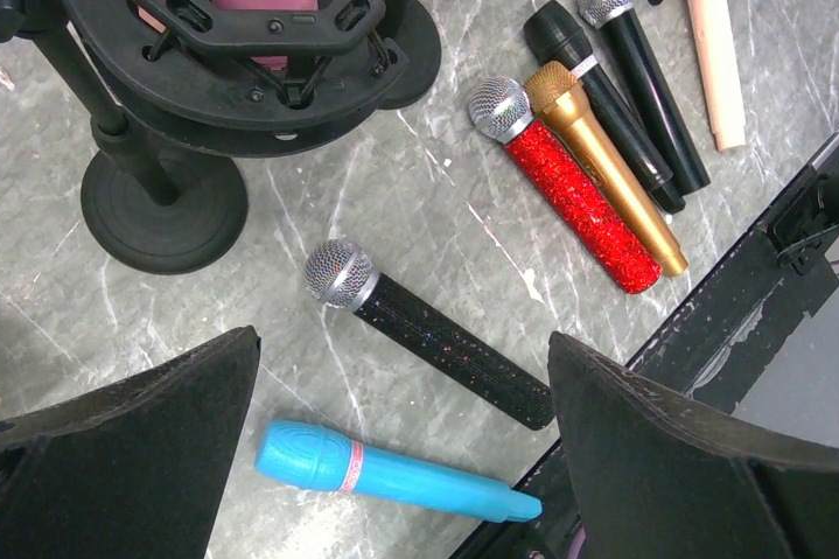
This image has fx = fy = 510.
<question>Would you say the teal microphone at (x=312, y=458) is left or right of the gripper?
A) right
B) left</question>
<answer>B)</answer>
